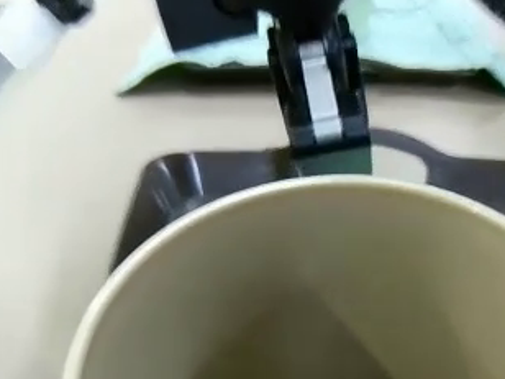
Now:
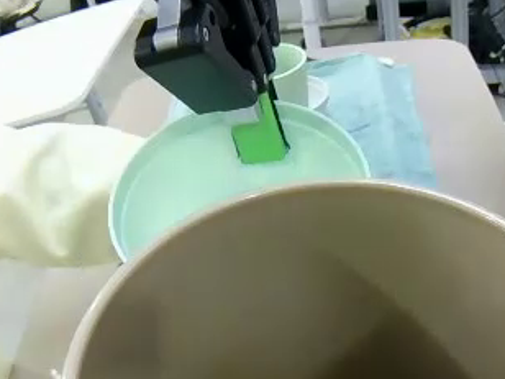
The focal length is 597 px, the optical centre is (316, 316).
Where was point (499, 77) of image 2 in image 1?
hidden
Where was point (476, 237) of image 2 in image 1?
moved
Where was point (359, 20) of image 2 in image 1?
hidden
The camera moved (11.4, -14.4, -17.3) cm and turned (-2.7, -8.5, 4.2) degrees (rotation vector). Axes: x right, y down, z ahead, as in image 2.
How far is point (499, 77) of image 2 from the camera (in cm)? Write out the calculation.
In image 1: hidden, so can't triangulate
Estimated depth ~ 231.4 cm
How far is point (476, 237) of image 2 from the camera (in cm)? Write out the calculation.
In image 1: it moved, so can't triangulate
Estimated depth ~ 11.5 cm
